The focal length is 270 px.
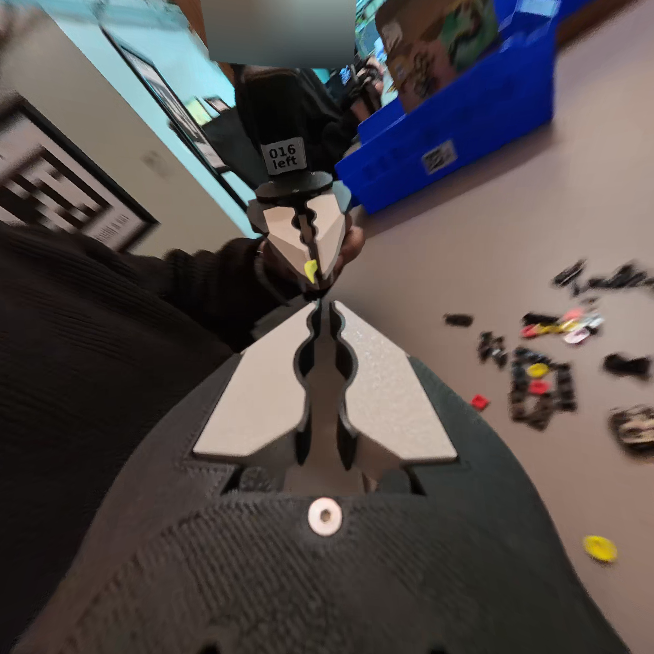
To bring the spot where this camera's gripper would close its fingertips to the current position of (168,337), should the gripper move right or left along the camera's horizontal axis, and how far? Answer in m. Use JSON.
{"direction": "left", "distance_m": 0.188}

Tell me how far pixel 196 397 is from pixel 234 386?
11mm

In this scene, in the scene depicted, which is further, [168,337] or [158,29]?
[158,29]

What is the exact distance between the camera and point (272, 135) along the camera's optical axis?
237 millimetres

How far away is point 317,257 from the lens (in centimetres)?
17.9

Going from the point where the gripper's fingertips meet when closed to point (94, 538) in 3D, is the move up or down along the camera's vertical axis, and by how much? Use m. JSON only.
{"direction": "down", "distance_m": 0.053}

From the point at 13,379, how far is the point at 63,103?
431.7cm

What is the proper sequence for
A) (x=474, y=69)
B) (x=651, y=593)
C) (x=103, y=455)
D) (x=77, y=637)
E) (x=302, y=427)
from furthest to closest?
(x=474, y=69) > (x=103, y=455) > (x=651, y=593) > (x=302, y=427) > (x=77, y=637)

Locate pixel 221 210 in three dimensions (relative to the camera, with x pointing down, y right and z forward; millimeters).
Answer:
(-1602, -1452, 3779)

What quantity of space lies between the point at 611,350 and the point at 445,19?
1.592 feet

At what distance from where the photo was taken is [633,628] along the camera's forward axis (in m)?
0.099

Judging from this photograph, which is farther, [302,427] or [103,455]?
[103,455]

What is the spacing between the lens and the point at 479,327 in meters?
0.216

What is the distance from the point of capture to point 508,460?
0.063 metres

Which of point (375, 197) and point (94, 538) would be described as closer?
point (94, 538)

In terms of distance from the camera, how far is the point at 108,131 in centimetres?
303.2

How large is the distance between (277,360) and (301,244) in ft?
0.380

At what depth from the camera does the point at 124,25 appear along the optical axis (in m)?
3.395

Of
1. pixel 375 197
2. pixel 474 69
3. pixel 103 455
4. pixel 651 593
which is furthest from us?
pixel 375 197

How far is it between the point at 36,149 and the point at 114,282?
0.567 metres

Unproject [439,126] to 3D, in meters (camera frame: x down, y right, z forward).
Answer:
(-0.271, 0.151, 0.370)

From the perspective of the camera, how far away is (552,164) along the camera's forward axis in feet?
0.958

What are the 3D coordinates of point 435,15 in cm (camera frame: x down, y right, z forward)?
(-45.0, 15.6, 39.7)

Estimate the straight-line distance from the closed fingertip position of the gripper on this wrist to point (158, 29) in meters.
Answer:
6.031

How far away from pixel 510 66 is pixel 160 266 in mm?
505

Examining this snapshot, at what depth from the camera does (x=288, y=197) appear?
0.239 m

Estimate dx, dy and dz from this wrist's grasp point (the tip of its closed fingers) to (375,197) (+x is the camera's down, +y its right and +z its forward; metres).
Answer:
(-0.206, 0.083, 0.313)
